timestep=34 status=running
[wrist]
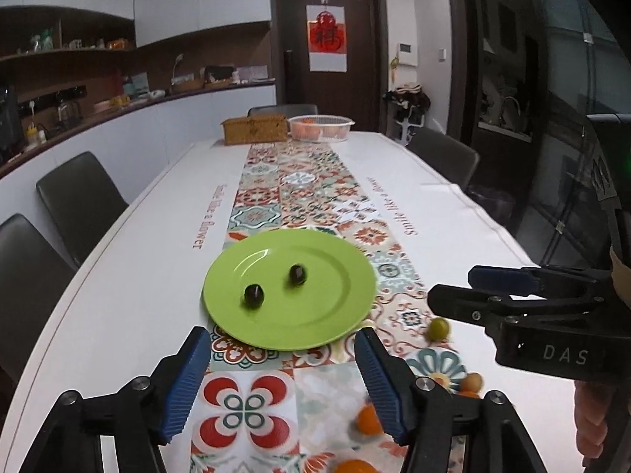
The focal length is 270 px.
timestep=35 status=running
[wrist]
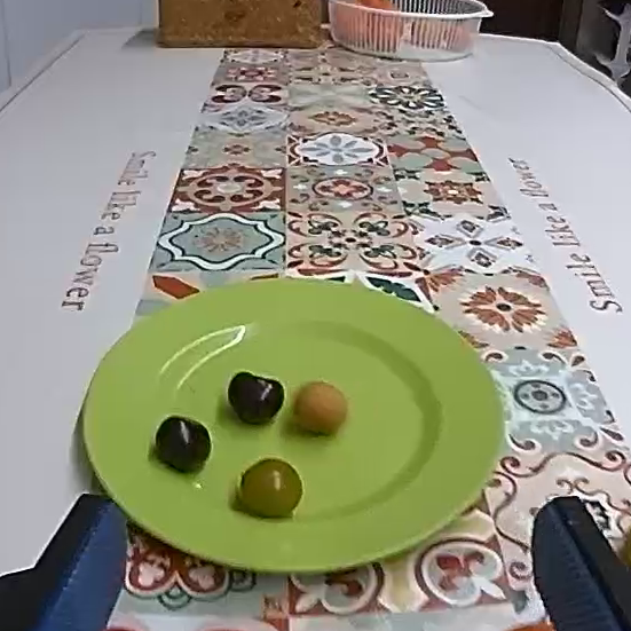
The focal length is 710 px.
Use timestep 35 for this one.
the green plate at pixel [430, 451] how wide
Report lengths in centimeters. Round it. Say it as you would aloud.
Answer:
Twenty-two centimetres.
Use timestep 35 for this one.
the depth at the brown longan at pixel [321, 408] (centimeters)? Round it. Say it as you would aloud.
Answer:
Thirty-five centimetres.
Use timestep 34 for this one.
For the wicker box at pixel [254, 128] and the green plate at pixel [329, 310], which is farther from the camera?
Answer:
The wicker box.
